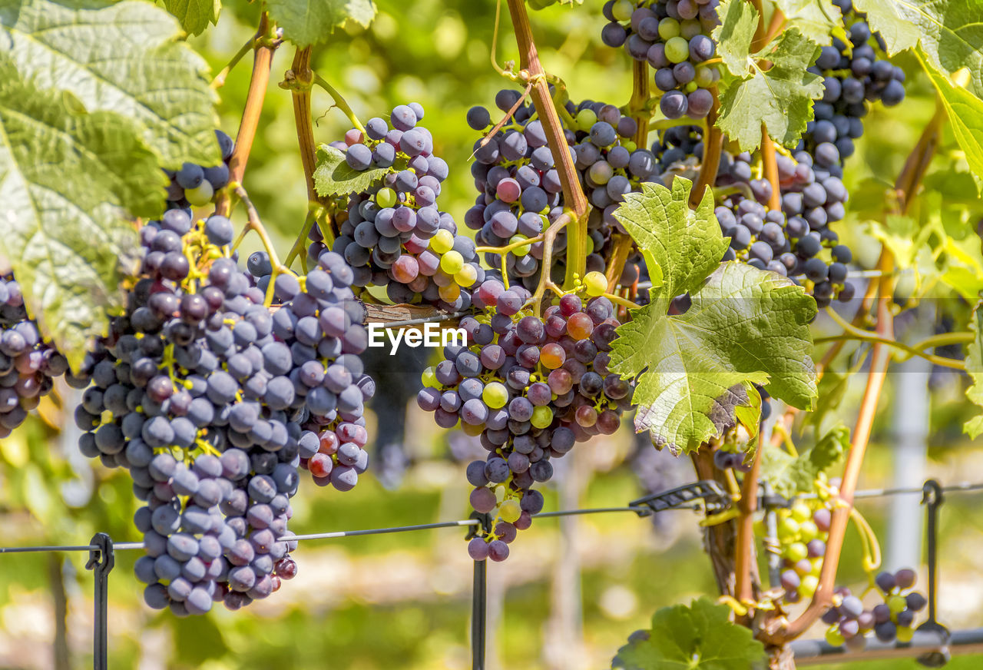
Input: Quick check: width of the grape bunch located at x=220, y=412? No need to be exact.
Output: 12 cm
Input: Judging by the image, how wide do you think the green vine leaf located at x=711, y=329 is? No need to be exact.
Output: 11 cm
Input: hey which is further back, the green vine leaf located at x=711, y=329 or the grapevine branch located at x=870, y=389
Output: the grapevine branch
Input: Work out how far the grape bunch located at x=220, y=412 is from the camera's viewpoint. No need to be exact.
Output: 51 cm
